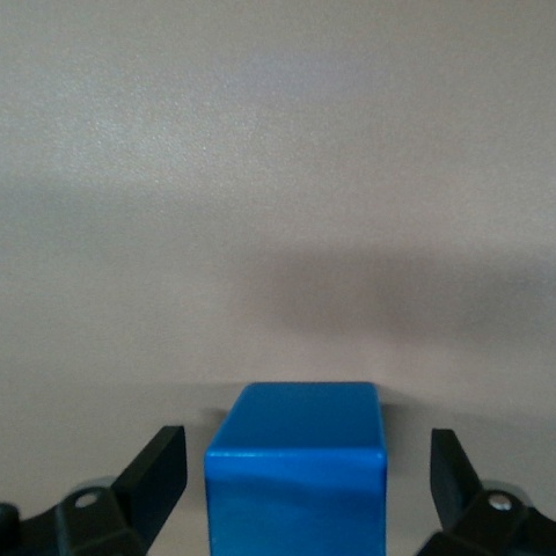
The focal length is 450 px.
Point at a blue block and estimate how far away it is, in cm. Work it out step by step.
Location: (297, 452)
Opposite edges: (205, 469), (386, 469)
Apparent span = 386 − 205 = 181 px
Actual span ≈ 4.7 cm
Distance = focal length × actual span / apparent span = 450 × 4.7 / 181 = 11.7 cm
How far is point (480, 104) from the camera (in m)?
0.146
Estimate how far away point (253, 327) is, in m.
0.158
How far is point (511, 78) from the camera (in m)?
0.144
